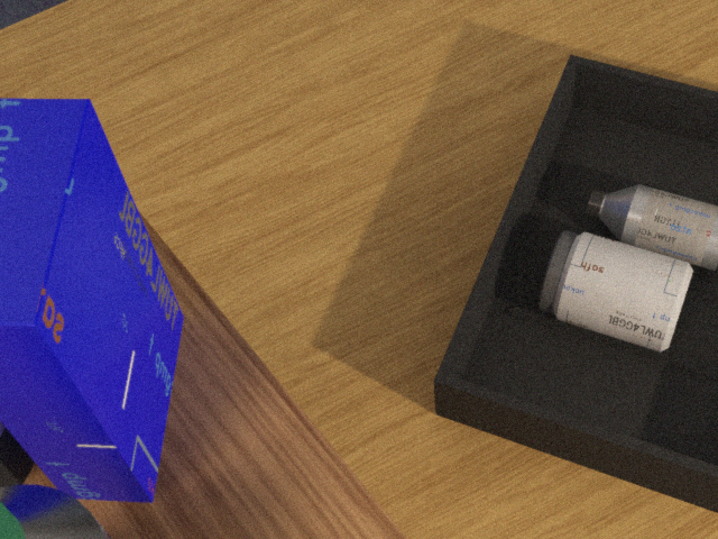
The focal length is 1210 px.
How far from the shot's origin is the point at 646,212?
117.9 cm

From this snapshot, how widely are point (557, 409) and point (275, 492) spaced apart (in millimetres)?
669

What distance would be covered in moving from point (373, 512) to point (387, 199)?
31.39 inches

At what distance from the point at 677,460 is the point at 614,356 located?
0.157 m

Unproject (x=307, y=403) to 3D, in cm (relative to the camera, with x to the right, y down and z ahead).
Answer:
(-4.9, 13.0, 117.2)

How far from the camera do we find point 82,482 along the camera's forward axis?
19.70 inches

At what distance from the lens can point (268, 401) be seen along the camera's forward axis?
0.537m

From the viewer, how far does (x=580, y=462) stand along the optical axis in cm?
111.2

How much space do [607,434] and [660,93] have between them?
38.9 centimetres

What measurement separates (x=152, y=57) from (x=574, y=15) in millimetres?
491

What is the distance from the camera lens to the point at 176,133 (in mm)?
1352

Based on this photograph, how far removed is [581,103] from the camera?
51.63 inches

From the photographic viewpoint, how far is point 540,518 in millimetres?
1096

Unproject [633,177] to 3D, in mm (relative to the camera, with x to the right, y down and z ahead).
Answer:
(286, -95, 1270)

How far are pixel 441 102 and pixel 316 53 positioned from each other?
162mm

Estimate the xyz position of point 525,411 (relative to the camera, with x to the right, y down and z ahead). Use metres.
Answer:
(0.147, 0.125, 1.069)

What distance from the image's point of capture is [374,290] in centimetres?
123.0

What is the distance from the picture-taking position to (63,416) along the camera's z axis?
1.441ft
